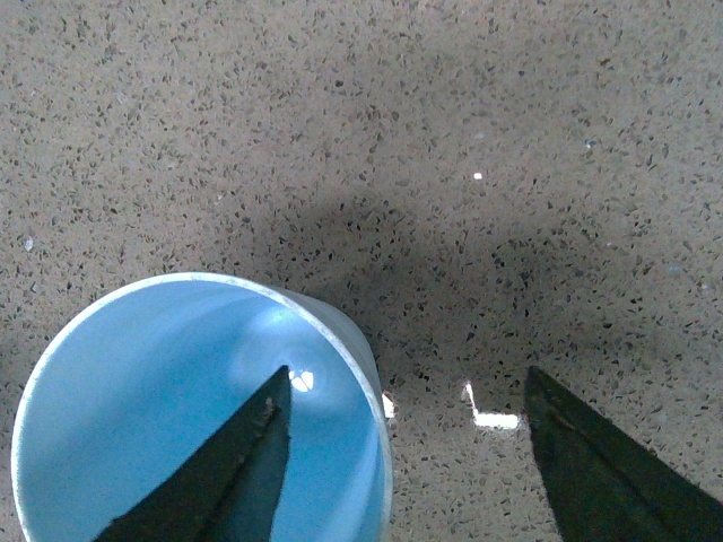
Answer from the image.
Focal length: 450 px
Looking through the camera, the surface at (586, 46) is about 0.149 m away.
The surface at (276, 102) sits 0.162 m from the camera.
The photo places the surface at (696, 160) at a depth of 0.145 m.
The straight-line distance between the surface at (696, 160) and the surface at (261, 104) is 0.149 m.
The surface at (57, 80) lies at roughly 0.173 m from the camera.
From the viewpoint of this photo, the surface at (430, 465) is 0.158 m away.
Measured from the camera, the surface at (261, 104) is 0.163 m away.
Seen from the camera, the surface at (403, 430) lies at a depth of 0.159 m.
